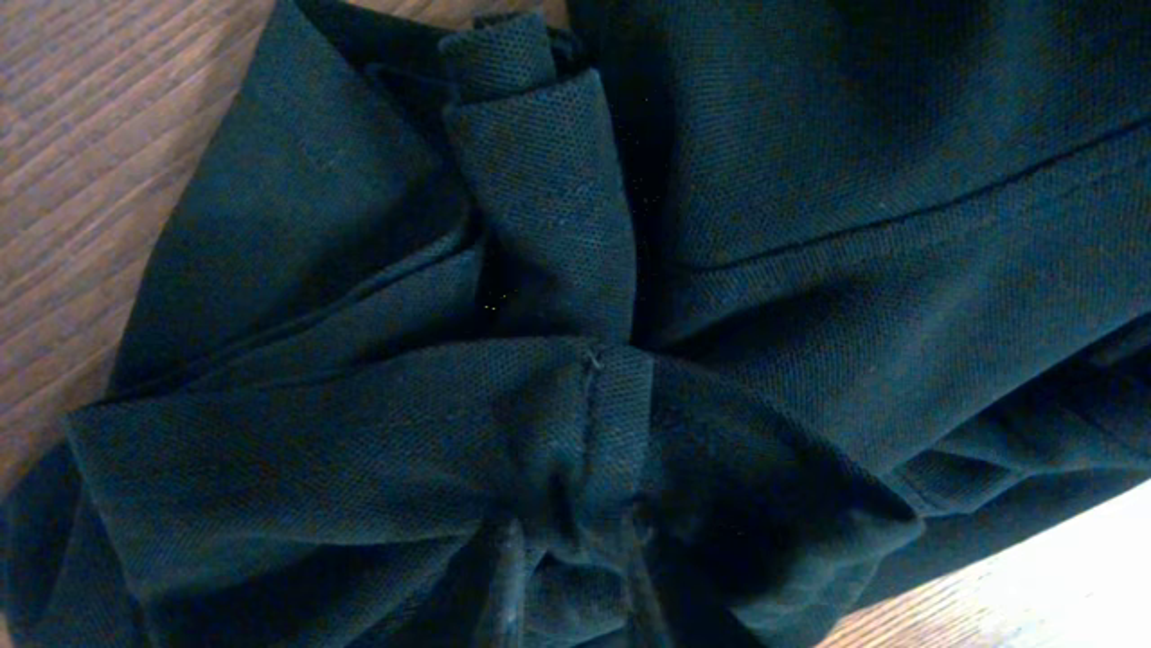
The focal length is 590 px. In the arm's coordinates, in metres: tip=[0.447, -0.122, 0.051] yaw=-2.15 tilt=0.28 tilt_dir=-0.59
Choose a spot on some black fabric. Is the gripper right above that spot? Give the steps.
Black fabric: pixel (657, 375)
Going straight down, the gripper lands at: (570, 525)
Offset right in the picture ≈ 0.015 m
Offset up in the picture ≈ 0.023 m
Picture right, in the arm's axes = (cos(yaw), sin(yaw)) = (cos(-2.15), sin(-2.15)) = (-0.547, -0.837)
Picture up, in the arm's axes = (-sin(yaw), cos(yaw)) = (0.837, -0.547)
Move = offset right × picture right + offset up × picture up = 0.015 × (-0.547, -0.837) + 0.023 × (0.837, -0.547) = (0.011, -0.025) m
Target = tip + move = (0.447, -0.122) + (0.011, -0.025) = (0.458, -0.147) m
Distance to move = √(0.011² + (-0.025)²) = 0.027 m
Lined up (within 0.02 m)? 0.027 ≥ 0.02, so no
